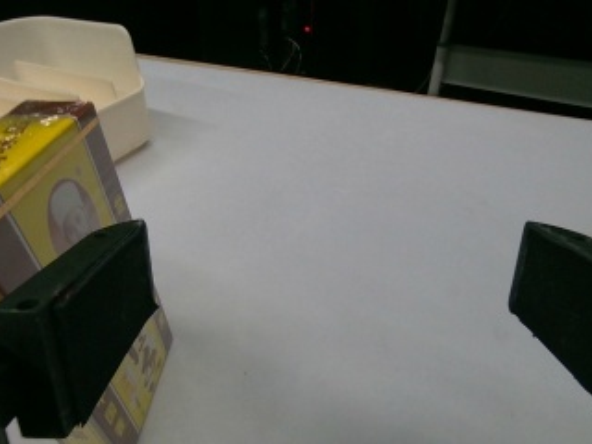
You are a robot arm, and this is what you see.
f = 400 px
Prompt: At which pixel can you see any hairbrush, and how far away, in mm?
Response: I can't find the hairbrush in this picture.

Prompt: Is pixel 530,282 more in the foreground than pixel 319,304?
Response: yep

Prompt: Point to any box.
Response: 15,213

